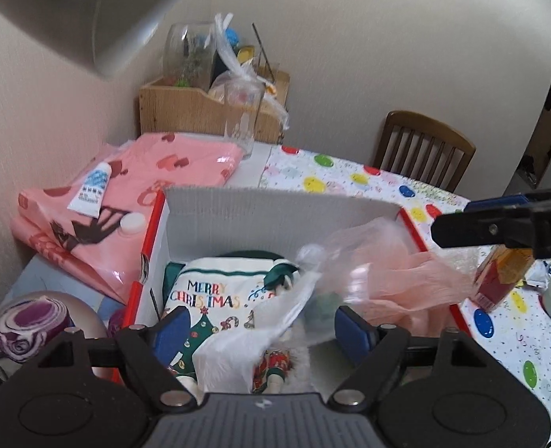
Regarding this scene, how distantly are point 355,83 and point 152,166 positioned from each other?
96.2cm

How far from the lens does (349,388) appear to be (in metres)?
0.063

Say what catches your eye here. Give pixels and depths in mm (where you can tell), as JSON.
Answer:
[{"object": "pink package", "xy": [127, 198], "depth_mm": 430}, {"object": "white tube", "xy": [90, 192], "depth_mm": 398}, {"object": "folded Christmas-print textile", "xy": [210, 293], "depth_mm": 280}, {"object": "white translucent plastic bag", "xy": [266, 332]}, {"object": "open cardboard box", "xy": [266, 210], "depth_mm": 331}, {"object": "halved red onion", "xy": [31, 326], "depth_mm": 170}]

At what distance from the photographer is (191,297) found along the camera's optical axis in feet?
0.897

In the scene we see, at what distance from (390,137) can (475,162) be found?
50.8 cm

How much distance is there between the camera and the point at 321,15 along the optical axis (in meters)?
0.950

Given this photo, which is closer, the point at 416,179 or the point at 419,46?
the point at 419,46

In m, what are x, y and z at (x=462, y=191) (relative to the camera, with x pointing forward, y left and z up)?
(1.352, -1.004, 0.189)

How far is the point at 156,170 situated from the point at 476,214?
1.613 feet

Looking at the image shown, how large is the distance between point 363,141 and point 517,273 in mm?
1055

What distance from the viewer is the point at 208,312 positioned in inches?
10.48

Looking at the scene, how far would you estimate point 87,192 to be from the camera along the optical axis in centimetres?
39.8

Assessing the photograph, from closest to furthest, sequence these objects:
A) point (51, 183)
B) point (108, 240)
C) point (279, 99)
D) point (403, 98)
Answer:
1. point (108, 240)
2. point (51, 183)
3. point (279, 99)
4. point (403, 98)

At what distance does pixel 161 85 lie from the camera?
2.145 ft

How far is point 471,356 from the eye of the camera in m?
0.070

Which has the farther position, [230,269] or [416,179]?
[416,179]

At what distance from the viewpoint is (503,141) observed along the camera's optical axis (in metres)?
1.135

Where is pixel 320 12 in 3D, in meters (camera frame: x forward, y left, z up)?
(0.940, -0.184, 0.839)
